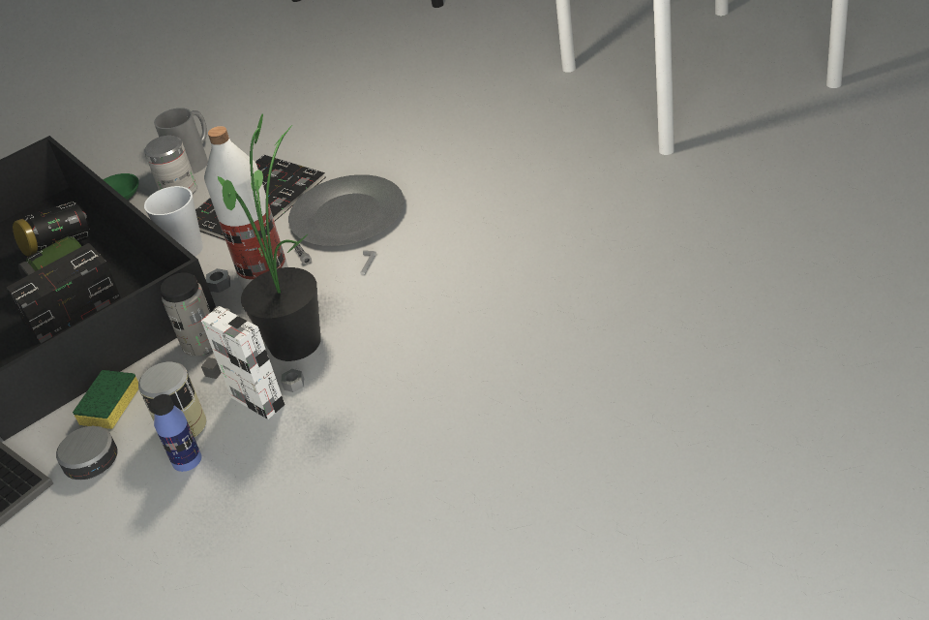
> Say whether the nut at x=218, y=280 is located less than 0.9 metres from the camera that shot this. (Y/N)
N
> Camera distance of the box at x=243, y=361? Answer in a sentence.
Measured from the camera, the box at x=243, y=361 is 1.71 metres away.
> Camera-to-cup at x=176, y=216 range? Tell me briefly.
The cup at x=176, y=216 is at a depth of 2.05 metres.
